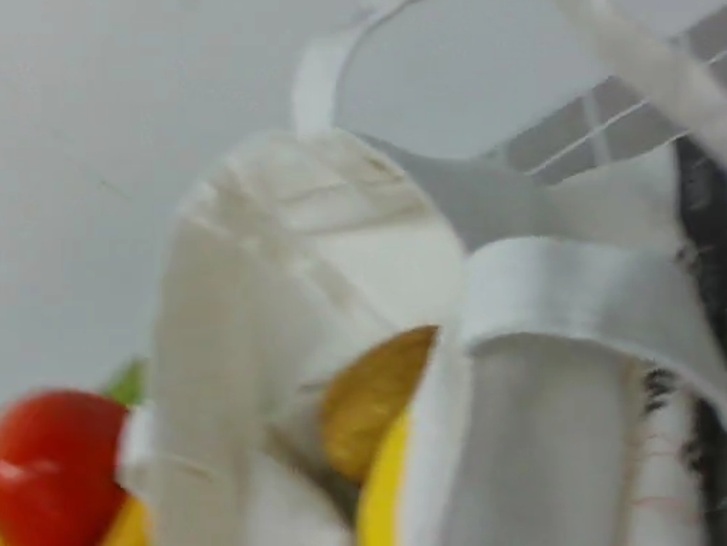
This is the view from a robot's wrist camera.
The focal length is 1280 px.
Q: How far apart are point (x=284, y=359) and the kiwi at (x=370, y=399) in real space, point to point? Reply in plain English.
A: The distance from point (x=284, y=359) to the kiwi at (x=370, y=399) is 2.4in.
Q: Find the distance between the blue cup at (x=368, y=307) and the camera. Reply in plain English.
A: The camera can't see the blue cup from here.
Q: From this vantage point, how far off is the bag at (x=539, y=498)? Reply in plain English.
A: The depth of the bag at (x=539, y=498) is 11.4in.
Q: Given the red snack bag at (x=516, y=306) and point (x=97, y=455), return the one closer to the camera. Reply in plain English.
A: I can't answer that: there isn't a red snack bag in the photo.
